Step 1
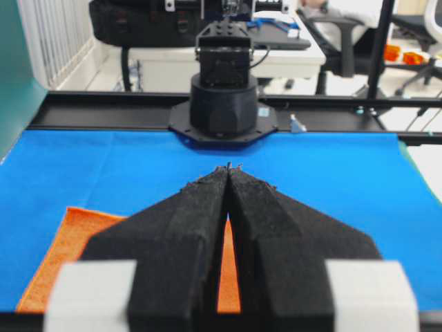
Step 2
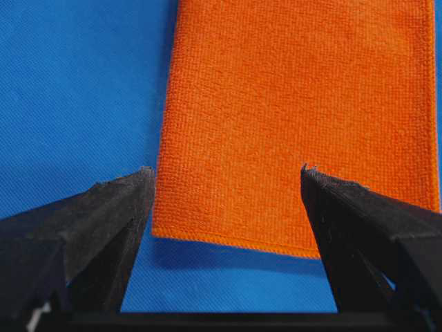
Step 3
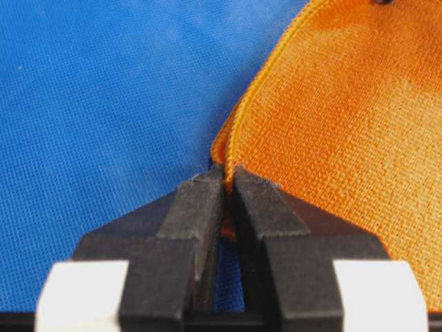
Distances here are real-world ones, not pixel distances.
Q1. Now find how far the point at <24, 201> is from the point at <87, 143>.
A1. 30 millimeters

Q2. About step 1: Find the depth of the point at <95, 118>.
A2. 870 millimeters

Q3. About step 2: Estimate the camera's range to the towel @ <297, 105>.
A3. 241 millimeters

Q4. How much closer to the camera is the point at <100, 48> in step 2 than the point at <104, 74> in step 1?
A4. 2736 millimeters

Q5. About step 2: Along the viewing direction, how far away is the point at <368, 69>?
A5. 248 millimeters

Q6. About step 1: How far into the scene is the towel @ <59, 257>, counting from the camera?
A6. 527 millimeters

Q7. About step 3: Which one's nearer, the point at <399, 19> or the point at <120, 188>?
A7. The point at <120, 188>

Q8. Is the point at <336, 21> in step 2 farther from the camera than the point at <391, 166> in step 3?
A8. Yes

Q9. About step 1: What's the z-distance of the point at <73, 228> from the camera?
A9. 570 millimeters

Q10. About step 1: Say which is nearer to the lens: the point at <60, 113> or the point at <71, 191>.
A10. The point at <71, 191>

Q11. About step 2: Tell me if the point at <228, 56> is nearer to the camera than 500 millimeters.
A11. Yes

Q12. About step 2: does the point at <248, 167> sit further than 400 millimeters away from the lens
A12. No

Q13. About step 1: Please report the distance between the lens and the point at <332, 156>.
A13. 743 millimeters

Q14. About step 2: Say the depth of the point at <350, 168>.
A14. 233 millimeters

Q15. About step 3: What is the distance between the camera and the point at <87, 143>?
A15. 165 millimeters

